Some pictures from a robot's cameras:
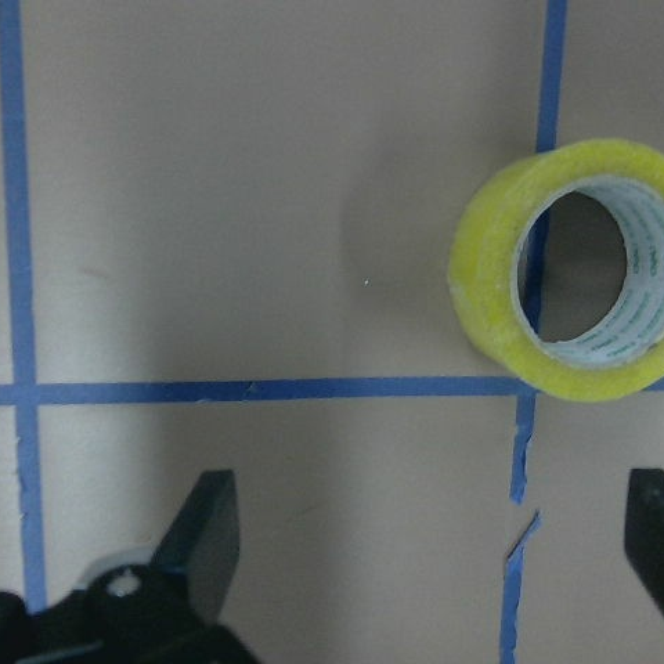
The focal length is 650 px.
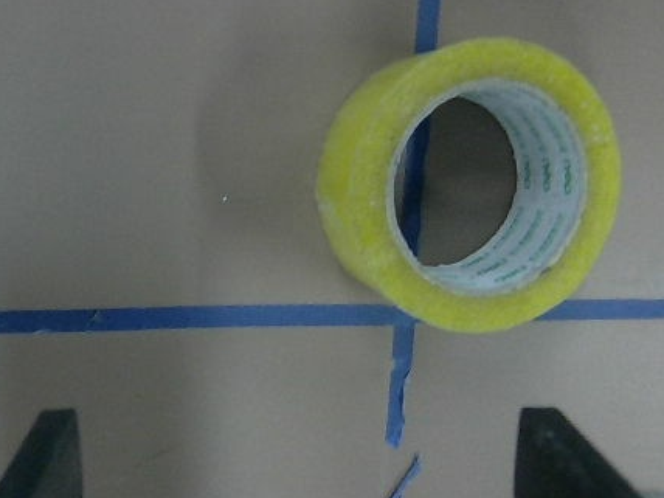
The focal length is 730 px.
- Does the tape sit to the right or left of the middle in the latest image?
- right
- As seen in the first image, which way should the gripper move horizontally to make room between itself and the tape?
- left
